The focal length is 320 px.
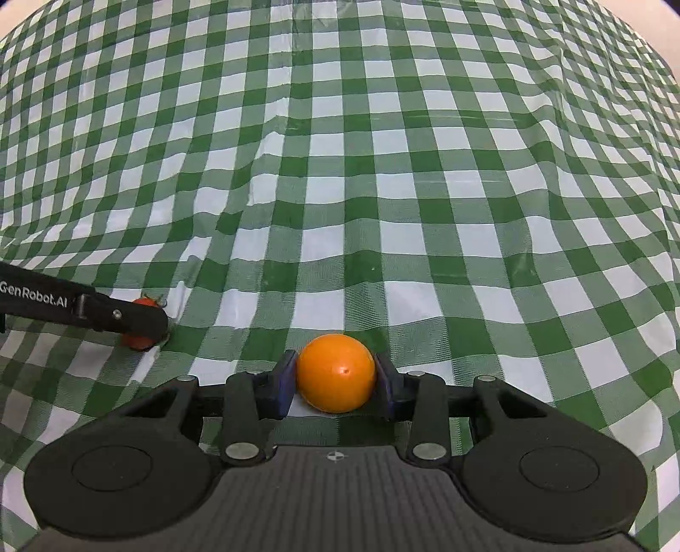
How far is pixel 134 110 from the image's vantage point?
1.060ft

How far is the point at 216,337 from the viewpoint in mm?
191

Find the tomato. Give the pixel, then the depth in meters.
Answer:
(136, 339), 0.167 meters

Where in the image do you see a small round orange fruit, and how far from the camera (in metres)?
[335,374], 0.118 metres

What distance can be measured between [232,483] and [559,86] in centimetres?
47.7

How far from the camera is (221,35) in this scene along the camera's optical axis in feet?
1.044

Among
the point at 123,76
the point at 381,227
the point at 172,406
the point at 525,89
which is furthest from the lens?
the point at 123,76

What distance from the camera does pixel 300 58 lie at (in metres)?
0.324

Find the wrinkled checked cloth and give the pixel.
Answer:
(382, 169)

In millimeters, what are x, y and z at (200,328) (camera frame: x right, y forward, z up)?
(-91, 196, -29)

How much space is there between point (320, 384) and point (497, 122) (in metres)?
0.324

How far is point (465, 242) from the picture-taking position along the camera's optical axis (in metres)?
0.237

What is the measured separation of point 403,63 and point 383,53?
3.0cm

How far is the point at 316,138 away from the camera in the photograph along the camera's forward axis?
1.010ft

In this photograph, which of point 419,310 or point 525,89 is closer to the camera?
point 419,310

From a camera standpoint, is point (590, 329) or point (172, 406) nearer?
point (172, 406)

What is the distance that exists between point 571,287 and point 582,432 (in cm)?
18.7

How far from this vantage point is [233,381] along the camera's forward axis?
0.296 feet

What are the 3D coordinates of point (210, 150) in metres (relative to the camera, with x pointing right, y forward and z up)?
(-0.144, 0.318, 0.151)

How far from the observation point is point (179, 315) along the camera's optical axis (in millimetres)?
205
